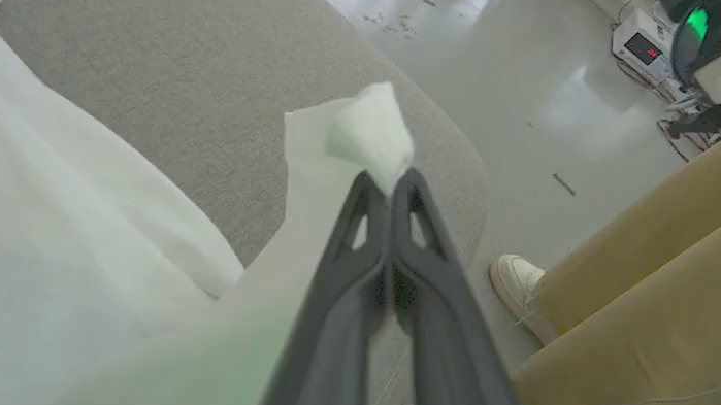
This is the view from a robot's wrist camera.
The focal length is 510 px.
[request] Camera distance of the spot at pixel (500, 10)? In m, please.
[reply] 1.668
[request] What's the camera depth reading for the spot at pixel (58, 374)? In m, please.
[reply] 0.216
[request] Is the distance from the camera to the spot at pixel (269, 63) smaller than the distance from the camera to the spot at pixel (230, 267)? (yes/no)
[reply] No
[request] Length of the straight line joining the spot at pixel (500, 10) and the spot at pixel (205, 228)? In m, please.
[reply] 1.637
[request] i need the depth for the spot at pixel (70, 248)
In m, please.
[reply] 0.243
[request] What is the Euclidean distance between the spot at pixel (269, 63) and the spot at pixel (58, 374)? In m, please.
[reply] 0.261
